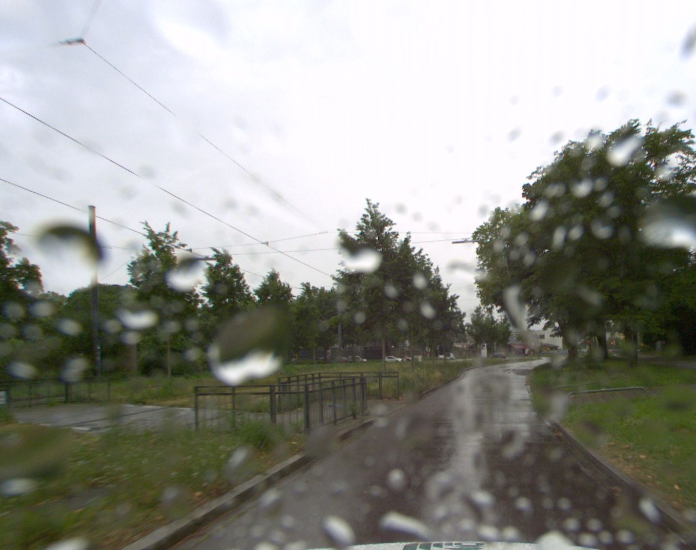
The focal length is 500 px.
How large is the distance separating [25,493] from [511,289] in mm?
33664

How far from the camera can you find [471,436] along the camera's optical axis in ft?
28.4

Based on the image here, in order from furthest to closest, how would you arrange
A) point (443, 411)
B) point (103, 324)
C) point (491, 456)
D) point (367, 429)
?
point (103, 324) → point (443, 411) → point (367, 429) → point (491, 456)

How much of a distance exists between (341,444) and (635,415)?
556cm

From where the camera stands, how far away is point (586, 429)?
8.03 metres

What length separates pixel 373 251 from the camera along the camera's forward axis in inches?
803

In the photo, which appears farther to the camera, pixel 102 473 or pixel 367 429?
pixel 367 429

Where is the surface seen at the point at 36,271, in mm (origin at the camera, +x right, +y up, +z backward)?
(-15861, -146, -29835)

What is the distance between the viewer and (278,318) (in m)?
33.5

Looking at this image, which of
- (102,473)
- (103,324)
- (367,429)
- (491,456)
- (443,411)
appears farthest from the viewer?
(103,324)

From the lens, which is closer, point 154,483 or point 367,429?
point 154,483

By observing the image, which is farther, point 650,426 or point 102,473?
point 650,426

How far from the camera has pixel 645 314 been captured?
19.7 meters

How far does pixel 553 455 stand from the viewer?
6.68 m

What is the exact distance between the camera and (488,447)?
24.9ft

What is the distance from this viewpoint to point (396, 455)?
7.32 m

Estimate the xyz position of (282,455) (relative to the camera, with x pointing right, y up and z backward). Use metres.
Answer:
(-0.90, -2.56, -7.11)

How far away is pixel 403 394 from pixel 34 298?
24629 millimetres

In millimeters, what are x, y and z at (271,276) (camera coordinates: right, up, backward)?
(-4789, -233, -35222)

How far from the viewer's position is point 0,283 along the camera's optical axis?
96.8ft

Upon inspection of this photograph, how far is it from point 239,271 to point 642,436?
24944mm

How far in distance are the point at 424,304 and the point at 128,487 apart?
22.1 m

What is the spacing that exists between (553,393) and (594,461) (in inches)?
408
